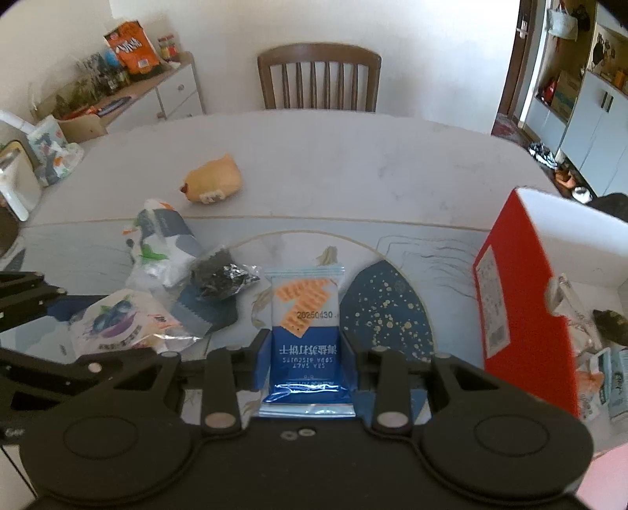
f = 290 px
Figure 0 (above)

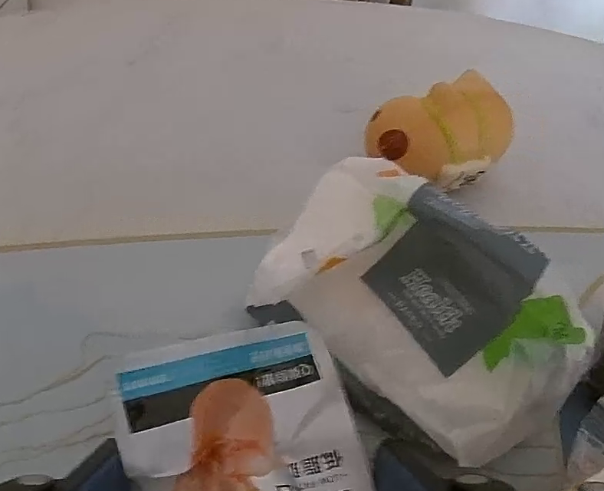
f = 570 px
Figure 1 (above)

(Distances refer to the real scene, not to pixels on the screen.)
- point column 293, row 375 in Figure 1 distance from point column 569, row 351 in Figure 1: 3.2 inches
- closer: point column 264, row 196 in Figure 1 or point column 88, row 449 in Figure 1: point column 88, row 449 in Figure 1
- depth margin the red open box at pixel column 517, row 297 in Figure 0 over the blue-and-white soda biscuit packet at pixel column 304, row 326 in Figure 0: 1.3 inches
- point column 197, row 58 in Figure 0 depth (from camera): 36.0 inches
